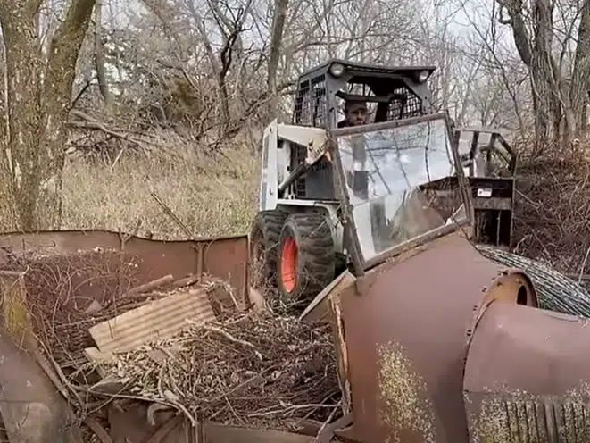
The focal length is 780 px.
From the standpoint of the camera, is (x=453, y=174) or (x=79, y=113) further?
(x=79, y=113)

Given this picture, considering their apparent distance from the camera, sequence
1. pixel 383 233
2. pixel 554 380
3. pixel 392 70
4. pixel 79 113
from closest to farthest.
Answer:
pixel 554 380, pixel 383 233, pixel 392 70, pixel 79 113

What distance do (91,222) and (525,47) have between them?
23.3 ft

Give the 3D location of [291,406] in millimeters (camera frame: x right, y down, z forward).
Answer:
(-13, 708, 2974)

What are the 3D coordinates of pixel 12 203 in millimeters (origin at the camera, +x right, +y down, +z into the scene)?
(-2116, -137, 5873)

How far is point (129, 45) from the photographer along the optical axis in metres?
16.3

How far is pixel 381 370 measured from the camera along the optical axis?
8.17ft

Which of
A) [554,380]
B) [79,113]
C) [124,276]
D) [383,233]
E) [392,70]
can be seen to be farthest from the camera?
[79,113]

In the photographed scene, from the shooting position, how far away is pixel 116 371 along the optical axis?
335 centimetres

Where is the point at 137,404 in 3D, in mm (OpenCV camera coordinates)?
(-631, 734, 3142)

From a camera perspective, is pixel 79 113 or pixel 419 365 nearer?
pixel 419 365

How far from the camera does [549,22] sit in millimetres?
11321

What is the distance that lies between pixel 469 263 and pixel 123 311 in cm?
204

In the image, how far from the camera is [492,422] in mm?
2253

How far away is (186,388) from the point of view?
315cm

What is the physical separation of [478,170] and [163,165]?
564 cm

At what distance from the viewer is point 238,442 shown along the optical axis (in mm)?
2934

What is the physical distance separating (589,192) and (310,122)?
9.43ft

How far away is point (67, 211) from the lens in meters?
9.09

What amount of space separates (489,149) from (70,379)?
5.84 metres

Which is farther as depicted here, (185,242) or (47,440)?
(185,242)

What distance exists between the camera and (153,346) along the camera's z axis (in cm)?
354

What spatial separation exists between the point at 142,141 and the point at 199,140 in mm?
1100
